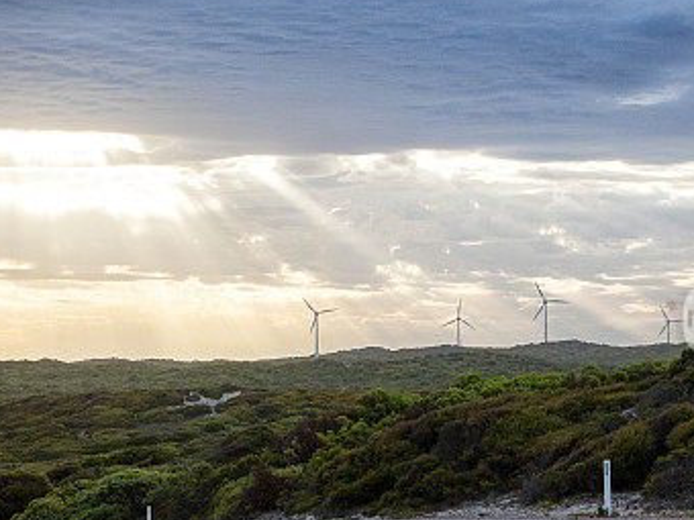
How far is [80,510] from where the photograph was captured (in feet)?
137

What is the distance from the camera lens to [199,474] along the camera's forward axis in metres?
43.8

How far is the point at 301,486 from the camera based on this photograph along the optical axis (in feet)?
116

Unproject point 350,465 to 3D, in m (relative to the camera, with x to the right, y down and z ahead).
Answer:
(0.08, 6.14, 33.93)

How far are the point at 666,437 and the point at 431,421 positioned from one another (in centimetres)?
1045

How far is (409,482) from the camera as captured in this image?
99.8ft

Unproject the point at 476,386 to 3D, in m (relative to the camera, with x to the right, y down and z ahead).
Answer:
(4.78, 4.71, 42.57)

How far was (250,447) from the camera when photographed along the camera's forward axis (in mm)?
46516

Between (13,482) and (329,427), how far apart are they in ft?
47.6

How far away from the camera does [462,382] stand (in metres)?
43.6

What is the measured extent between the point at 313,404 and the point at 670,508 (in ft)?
175

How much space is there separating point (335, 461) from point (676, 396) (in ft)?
35.0

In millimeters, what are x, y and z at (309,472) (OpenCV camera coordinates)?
(-1216, 6813, 36550)

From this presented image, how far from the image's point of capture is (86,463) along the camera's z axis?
2228 inches

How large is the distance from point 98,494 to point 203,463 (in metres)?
5.59

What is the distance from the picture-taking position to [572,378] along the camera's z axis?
39.4 metres

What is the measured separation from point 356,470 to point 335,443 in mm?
5527

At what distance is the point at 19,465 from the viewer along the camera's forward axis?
6607 centimetres
